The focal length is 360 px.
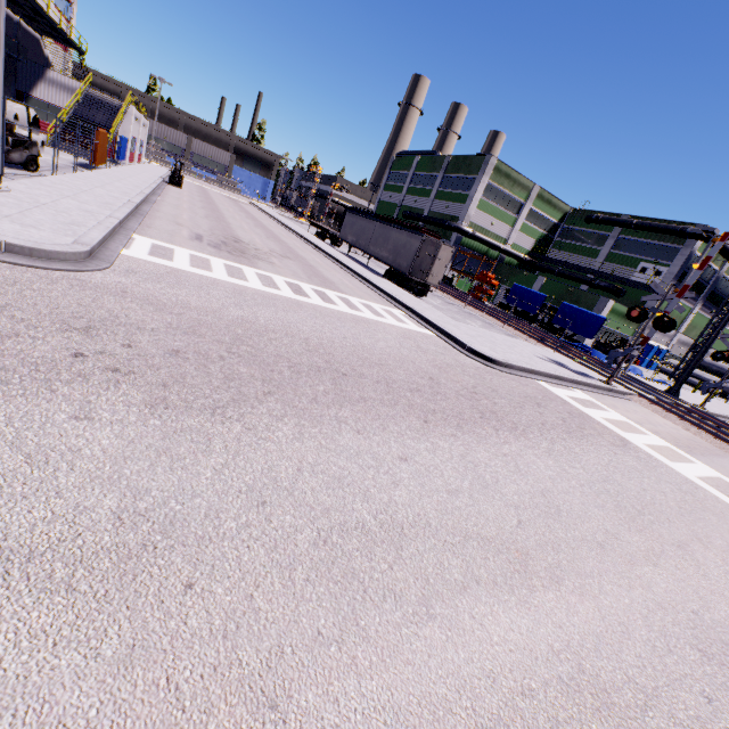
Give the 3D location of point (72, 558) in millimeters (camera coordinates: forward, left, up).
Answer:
(2484, 1991, -1324)

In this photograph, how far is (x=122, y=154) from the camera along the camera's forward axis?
30.7 meters

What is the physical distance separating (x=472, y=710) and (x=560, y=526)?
128 inches

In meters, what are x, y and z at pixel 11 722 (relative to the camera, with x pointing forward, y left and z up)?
(1.75, 1.69, -1.72)

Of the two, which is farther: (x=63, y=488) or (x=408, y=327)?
(x=408, y=327)

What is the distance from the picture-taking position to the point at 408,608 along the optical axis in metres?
3.07

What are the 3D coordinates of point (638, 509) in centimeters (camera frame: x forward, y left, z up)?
(654, -491, -260)

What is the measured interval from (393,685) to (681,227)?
163 feet

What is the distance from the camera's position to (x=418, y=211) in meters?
52.2

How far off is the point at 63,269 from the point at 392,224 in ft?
76.6

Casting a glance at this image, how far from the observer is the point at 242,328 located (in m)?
7.50

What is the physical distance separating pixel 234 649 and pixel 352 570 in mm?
1136

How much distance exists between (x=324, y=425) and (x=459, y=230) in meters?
43.0

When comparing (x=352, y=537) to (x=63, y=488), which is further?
(x=352, y=537)

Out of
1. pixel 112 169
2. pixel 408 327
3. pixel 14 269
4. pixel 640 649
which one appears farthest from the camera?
pixel 112 169

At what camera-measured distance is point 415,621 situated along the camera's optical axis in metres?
2.99

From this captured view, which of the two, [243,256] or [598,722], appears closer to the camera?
[598,722]

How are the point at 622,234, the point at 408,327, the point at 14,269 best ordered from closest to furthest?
the point at 14,269 < the point at 408,327 < the point at 622,234

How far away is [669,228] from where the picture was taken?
37969mm

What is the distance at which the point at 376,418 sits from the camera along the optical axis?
603 centimetres

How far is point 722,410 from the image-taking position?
1073 inches

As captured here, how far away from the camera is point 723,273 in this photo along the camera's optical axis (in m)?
42.2

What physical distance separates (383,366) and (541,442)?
150 inches
